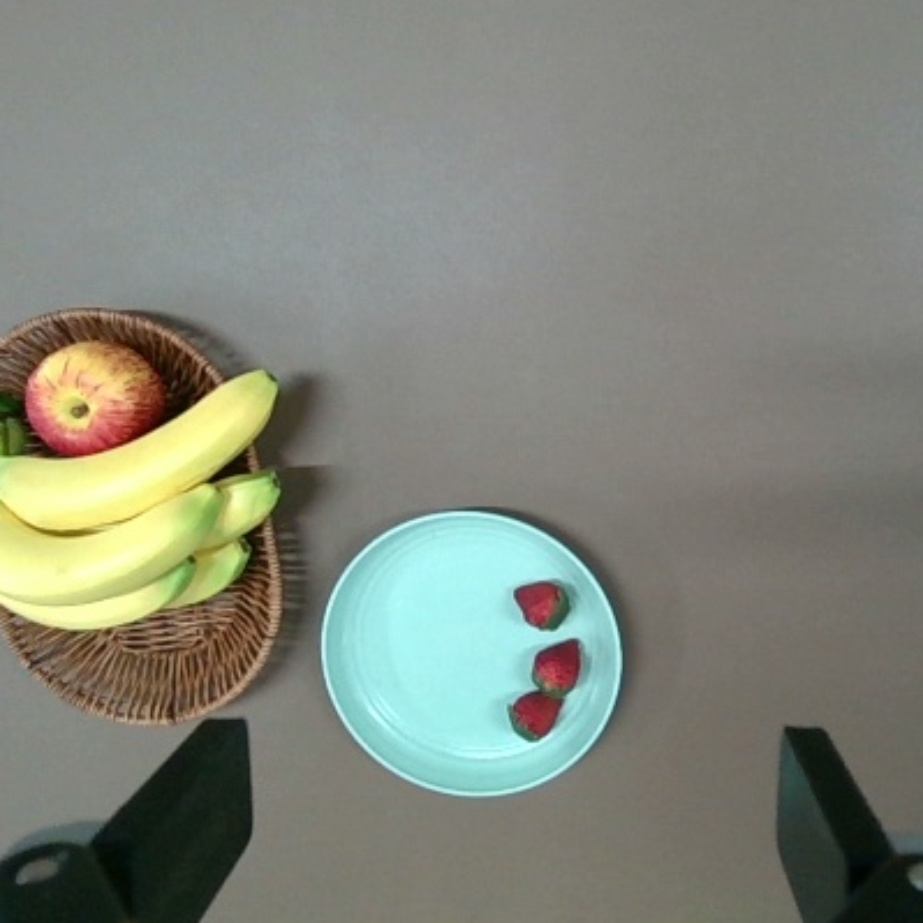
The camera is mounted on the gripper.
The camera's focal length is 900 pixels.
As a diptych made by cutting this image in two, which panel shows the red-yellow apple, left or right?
left
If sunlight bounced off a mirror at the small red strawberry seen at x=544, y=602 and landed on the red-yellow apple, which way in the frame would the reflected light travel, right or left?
left
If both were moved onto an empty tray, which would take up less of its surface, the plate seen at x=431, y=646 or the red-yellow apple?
the red-yellow apple
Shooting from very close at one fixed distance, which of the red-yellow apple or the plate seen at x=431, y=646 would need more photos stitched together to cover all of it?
the plate
